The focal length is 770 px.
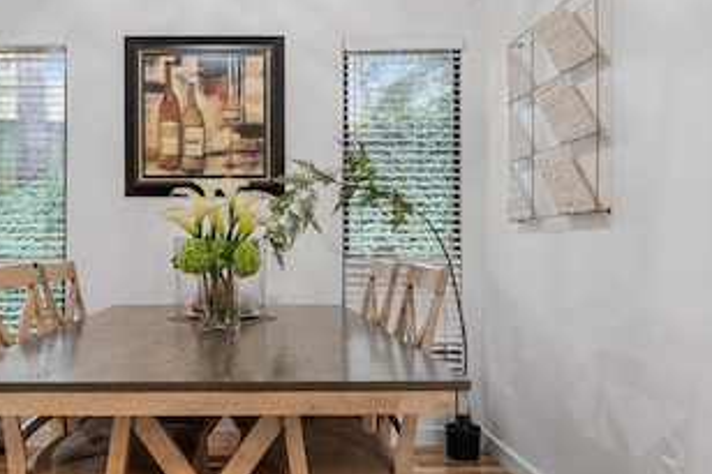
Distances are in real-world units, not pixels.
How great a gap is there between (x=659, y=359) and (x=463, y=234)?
6.44 ft

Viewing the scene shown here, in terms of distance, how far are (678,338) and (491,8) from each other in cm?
230

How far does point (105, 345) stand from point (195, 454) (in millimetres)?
414

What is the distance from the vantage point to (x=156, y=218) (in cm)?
407

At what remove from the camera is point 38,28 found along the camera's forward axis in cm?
401

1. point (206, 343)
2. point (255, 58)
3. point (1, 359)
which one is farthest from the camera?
point (255, 58)

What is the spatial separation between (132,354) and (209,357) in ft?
0.66

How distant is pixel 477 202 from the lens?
4.33 metres

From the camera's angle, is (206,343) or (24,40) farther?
(24,40)

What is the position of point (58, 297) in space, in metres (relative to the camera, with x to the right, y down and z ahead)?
(-1.68, 0.34, 4.16)

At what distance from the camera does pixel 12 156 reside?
404cm

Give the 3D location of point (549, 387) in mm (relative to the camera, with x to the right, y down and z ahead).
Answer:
(799, 637, 3370)

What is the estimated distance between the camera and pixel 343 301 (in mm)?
4247

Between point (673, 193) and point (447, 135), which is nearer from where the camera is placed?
point (673, 193)

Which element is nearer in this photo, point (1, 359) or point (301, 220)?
point (1, 359)

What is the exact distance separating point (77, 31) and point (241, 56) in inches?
35.8

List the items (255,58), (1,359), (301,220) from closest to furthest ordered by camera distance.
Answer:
(1,359) → (301,220) → (255,58)

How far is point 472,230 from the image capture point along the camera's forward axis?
170 inches

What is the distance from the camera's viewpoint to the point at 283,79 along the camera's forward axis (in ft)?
13.7

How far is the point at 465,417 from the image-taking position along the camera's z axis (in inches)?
163

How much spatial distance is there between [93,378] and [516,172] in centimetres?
258

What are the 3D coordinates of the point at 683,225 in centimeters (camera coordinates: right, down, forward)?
(91, -3, 231)

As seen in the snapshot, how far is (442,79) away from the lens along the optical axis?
14.3 feet
